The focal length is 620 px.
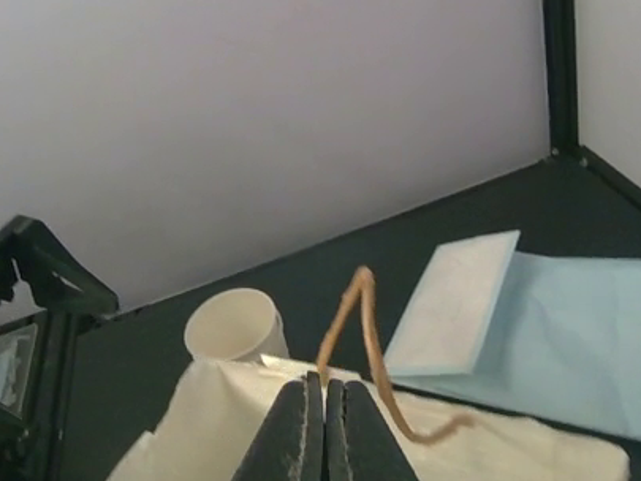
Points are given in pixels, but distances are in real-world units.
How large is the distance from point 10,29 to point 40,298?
38.7 cm

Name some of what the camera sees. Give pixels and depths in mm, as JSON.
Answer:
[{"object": "takeout coffee", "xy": [238, 326], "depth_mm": 612}]

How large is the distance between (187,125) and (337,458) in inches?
28.58

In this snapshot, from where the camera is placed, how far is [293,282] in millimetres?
792

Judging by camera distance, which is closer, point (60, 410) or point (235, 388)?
point (235, 388)

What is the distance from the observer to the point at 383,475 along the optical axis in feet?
0.223

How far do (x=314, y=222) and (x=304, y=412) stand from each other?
2.649ft

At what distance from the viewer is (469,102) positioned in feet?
2.754

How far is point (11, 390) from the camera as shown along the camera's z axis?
75.6 cm

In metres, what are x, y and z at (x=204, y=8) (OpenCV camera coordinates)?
(-0.131, -0.264, 0.686)

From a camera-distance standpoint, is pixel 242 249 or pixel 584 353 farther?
pixel 242 249

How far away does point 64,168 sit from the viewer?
2.470 feet

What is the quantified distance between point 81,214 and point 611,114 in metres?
0.687

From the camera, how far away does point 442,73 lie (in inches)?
31.69

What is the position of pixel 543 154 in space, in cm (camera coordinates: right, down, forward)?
(33.1, -12.9, 91.8)

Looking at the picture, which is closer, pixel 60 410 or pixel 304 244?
pixel 60 410

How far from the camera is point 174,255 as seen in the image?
33.95 inches

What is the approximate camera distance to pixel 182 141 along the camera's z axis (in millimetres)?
771
